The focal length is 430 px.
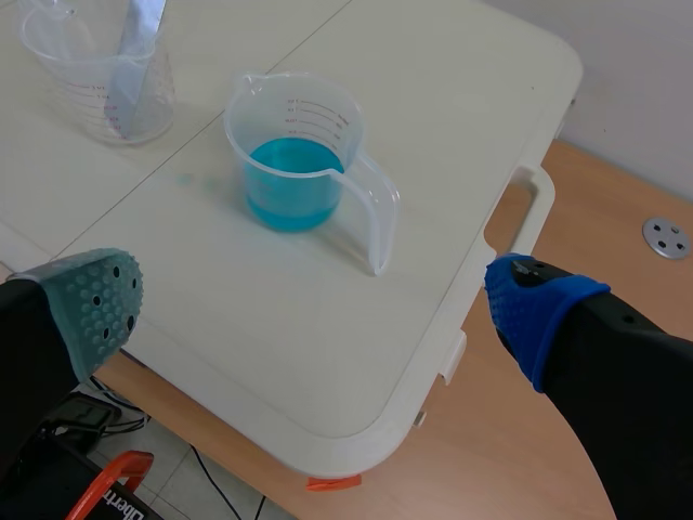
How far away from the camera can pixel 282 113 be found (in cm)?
31.8

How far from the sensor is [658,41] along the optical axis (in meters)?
0.587

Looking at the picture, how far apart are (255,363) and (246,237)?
0.106m

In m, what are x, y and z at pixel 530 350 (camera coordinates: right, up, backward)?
(0.040, -0.021, -0.095)

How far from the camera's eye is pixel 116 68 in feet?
1.061

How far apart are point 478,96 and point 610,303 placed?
455 mm

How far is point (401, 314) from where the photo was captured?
335 millimetres

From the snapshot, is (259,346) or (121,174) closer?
(259,346)

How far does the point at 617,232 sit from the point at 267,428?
0.619 meters

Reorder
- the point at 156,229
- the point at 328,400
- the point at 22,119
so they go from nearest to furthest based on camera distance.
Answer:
the point at 328,400
the point at 156,229
the point at 22,119

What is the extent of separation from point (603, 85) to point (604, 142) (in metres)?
0.110

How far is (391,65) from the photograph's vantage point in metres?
0.490

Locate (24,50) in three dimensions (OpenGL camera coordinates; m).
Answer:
(-0.333, 0.210, -0.424)

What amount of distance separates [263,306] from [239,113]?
14.4cm

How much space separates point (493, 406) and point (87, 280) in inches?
19.46

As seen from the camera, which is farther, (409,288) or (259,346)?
(409,288)

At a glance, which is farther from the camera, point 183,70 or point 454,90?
point 454,90

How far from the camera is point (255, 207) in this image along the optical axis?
1.143 ft

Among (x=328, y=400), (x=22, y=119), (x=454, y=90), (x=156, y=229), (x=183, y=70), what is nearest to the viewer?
(x=328, y=400)

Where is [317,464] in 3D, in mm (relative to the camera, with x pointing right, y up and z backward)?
(-23, -134, -274)

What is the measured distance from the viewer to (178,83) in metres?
0.431

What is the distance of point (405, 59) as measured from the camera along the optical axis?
49.9 cm

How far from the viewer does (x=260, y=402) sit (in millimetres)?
289
